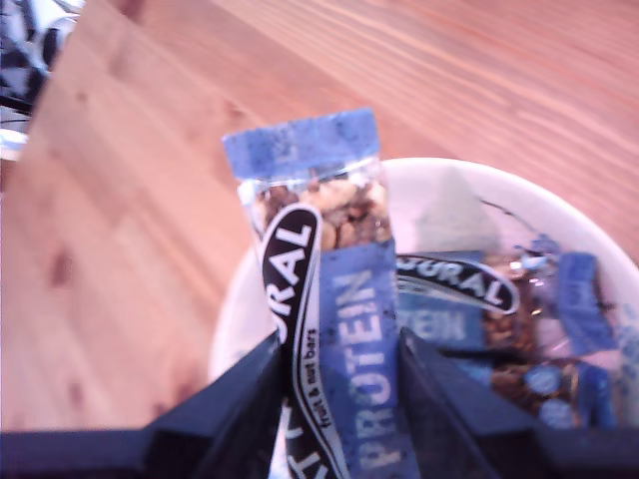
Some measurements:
<question>Point column 505, row 351 to point column 494, row 207, how far in m?</question>
<answer>0.048 metres</answer>
<question>Can you tell how much farther the camera is from point column 67, row 279 than from point column 214, row 273 in m?</question>
<answer>0.071 metres</answer>
<question>Checking: how far is point column 33, row 372 from my camera right now in m?</question>
<answer>0.331 metres</answer>
<question>Which one's nearer, point column 505, row 351 or point column 187, row 331?</question>
<answer>Point column 505, row 351</answer>
<question>Point column 494, row 207 and point column 212, row 108: which one is nearer to the camera?</question>
<answer>Point column 494, row 207</answer>
<question>what's the real distance point column 187, row 331 to point column 214, row 273
Use m.</question>
<answer>0.038 metres</answer>
<question>What's the length of the vector from point column 212, row 108 to point column 33, row 372 in m?</question>
<answer>0.237 metres</answer>
